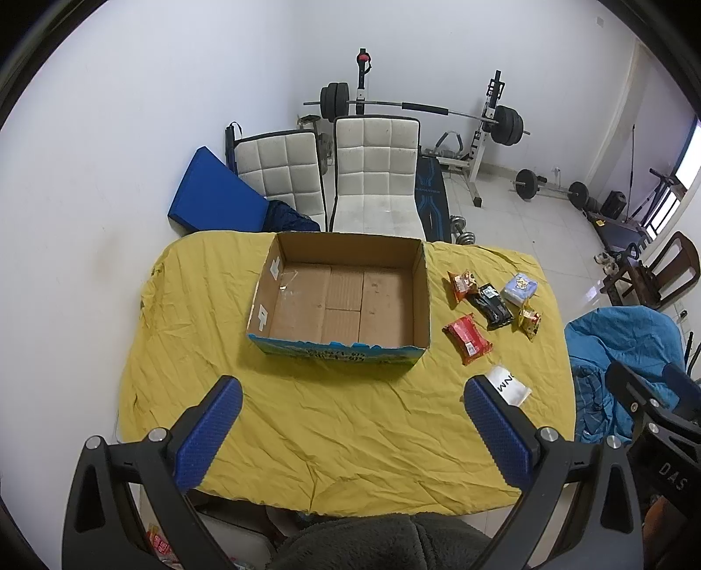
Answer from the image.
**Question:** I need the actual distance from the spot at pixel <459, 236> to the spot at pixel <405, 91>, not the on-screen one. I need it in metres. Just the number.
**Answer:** 1.20

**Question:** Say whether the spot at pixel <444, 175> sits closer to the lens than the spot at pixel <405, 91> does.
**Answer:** no

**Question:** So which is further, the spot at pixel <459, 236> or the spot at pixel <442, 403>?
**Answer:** spot at pixel <459, 236>

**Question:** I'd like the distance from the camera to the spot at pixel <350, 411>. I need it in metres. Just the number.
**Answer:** 0.49

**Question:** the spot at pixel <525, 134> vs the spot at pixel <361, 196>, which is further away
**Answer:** spot at pixel <525, 134>

